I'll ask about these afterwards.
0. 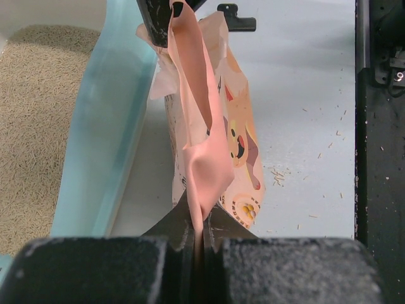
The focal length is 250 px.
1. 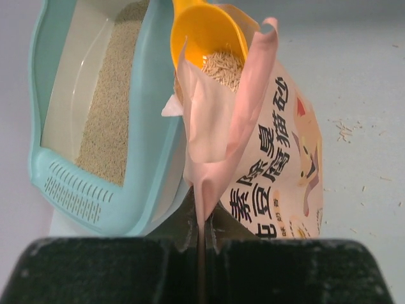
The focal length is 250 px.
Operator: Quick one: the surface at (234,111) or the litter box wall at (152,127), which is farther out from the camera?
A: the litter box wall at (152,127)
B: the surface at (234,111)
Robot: A
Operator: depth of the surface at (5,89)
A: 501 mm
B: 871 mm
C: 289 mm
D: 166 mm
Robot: A
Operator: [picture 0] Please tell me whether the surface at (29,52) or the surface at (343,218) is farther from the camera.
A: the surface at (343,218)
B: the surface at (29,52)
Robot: B
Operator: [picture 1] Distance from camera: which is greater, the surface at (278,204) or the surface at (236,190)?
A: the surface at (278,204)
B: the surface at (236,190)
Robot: A
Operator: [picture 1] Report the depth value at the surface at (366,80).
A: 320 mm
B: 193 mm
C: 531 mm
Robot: A
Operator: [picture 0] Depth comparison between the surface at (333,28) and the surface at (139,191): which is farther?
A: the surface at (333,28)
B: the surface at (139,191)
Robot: A
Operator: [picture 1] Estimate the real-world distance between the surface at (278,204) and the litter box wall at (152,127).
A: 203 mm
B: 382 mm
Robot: A
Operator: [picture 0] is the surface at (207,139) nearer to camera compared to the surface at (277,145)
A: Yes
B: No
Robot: A
